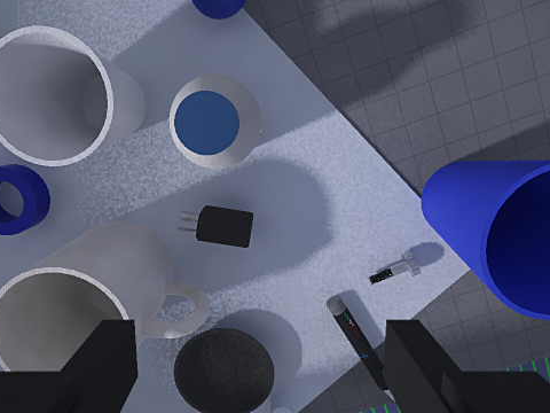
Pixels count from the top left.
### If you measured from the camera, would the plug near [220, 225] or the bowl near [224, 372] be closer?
The plug

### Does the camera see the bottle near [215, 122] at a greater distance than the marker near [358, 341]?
No

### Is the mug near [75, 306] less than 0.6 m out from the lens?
Yes

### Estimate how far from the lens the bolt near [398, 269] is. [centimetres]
31.0 cm

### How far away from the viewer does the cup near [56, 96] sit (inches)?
10.1 in

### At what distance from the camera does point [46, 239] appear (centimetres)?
31.2 cm

